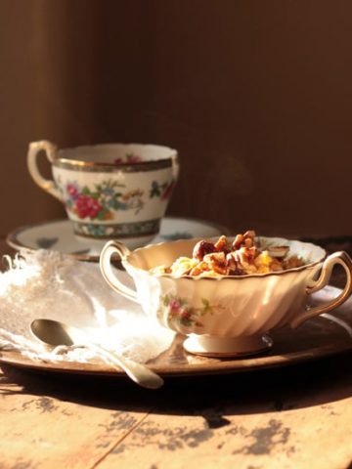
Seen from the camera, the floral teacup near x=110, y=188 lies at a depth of 114.8 centimetres.
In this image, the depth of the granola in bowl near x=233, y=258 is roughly 89.9 centimetres.
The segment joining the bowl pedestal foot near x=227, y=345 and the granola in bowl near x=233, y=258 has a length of 4.8 centimetres.
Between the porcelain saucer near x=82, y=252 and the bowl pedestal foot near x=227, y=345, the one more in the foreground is the bowl pedestal foot.
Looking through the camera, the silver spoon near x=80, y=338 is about 90.5 centimetres away.
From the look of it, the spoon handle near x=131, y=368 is 83.9 centimetres from the camera.
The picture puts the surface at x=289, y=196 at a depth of 154.3 centimetres.
